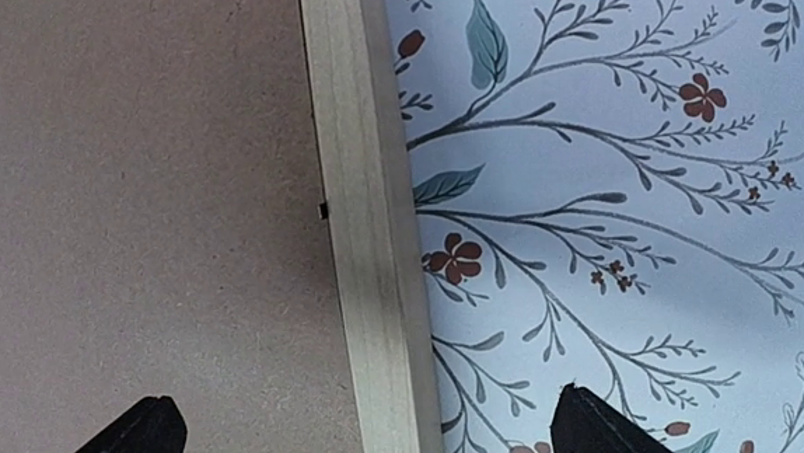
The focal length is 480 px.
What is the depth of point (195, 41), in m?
0.158
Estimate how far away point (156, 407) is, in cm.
8.6
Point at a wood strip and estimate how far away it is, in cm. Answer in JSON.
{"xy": [363, 154], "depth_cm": 13.0}
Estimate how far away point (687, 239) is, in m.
0.116
